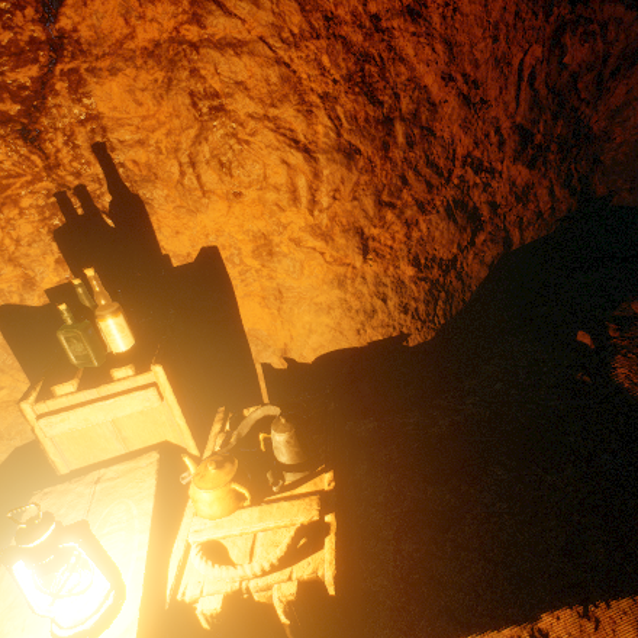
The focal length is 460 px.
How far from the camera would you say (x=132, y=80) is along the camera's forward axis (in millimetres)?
2468

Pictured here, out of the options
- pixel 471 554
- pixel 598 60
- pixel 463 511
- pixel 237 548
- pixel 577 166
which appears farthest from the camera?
pixel 577 166

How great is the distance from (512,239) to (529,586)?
7.61ft

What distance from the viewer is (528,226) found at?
3.43m

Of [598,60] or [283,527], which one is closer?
[283,527]

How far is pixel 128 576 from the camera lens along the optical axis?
6.08ft

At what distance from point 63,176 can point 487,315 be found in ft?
9.69

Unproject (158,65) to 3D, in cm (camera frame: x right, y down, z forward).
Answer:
(-85, -135, 237)

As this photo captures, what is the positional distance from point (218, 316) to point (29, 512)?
1.43m

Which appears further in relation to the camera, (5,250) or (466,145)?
(466,145)

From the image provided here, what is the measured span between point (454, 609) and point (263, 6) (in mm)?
2850

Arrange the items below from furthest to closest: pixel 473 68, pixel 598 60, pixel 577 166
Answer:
pixel 577 166, pixel 598 60, pixel 473 68

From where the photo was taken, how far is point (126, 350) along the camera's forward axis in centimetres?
240

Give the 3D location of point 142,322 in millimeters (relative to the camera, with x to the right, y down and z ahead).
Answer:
(-989, 1, 2723)

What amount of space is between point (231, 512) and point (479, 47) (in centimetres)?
286

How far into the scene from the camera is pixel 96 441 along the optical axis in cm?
245

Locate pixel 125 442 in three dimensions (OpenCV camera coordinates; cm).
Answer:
(-96, 60, 248)

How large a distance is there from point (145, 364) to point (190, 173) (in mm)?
1118

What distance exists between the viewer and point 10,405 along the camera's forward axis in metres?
3.13

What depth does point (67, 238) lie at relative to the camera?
9.31ft

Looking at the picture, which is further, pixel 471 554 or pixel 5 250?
pixel 5 250

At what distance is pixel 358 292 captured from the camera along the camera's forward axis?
2.90 m

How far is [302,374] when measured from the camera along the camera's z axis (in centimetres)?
316
